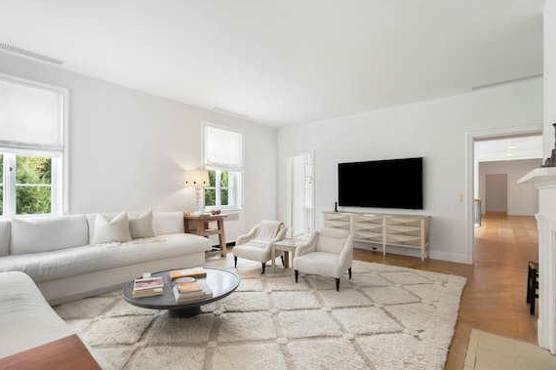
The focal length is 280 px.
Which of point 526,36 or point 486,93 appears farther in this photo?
point 486,93

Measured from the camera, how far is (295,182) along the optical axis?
7024 mm

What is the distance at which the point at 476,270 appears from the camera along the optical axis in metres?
4.05

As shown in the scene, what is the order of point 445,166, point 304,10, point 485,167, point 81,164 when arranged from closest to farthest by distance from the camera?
point 304,10, point 81,164, point 445,166, point 485,167

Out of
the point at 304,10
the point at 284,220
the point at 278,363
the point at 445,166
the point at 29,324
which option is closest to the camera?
the point at 29,324

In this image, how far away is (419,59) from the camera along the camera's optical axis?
3375mm

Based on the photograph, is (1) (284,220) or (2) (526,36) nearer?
(2) (526,36)

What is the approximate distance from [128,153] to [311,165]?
155 inches

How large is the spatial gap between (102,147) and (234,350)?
3.52 metres

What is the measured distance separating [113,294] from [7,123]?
240 cm

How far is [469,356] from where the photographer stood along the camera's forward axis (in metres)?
1.99

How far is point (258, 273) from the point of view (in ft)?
12.6

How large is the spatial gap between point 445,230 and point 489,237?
123 inches

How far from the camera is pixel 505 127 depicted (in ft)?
13.8

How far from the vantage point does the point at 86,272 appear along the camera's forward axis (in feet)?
9.70

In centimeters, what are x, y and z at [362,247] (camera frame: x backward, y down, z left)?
(-557, 128, -172)

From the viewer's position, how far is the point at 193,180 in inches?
190

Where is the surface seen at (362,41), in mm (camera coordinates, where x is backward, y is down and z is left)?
(-2979, -1515, -894)

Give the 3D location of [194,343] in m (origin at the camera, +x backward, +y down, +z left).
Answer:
(-2.09, 1.23, 0.65)

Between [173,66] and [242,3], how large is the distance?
1602mm

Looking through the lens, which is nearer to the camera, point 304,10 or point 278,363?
point 278,363

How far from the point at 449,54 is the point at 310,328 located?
132 inches

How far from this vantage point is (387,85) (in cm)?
421
